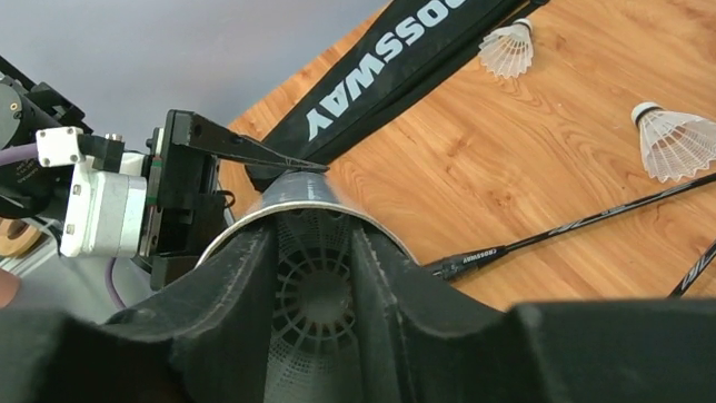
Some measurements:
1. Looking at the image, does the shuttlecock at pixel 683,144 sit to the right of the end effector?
Yes.
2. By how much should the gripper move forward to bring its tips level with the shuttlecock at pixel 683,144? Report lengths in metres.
0.197 m.
